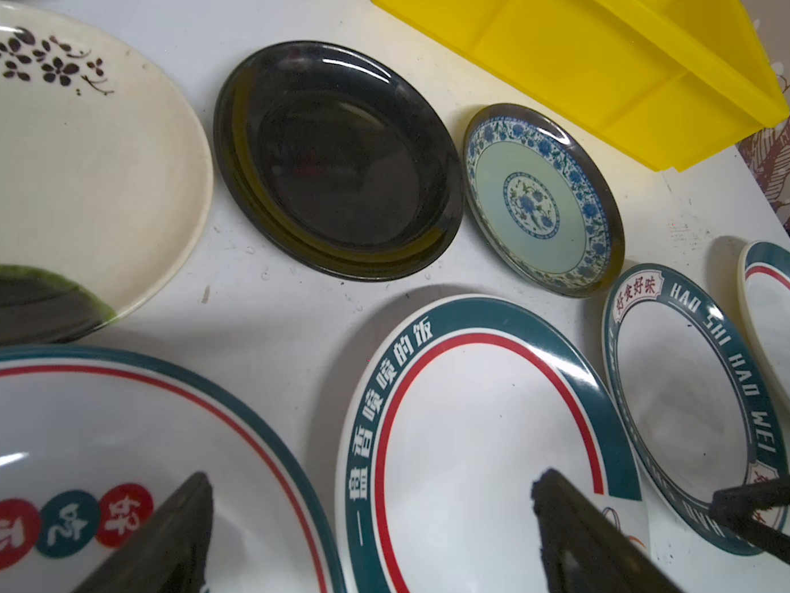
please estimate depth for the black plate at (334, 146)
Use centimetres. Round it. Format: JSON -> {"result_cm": 23}
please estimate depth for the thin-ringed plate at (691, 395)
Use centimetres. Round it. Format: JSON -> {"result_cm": 29}
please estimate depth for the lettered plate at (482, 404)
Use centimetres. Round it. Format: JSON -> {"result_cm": 22}
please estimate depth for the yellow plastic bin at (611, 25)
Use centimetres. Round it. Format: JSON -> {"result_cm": 28}
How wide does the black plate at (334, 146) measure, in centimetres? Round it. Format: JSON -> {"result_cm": 15}
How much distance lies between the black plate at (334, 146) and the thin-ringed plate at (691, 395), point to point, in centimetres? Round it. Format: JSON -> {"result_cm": 31}
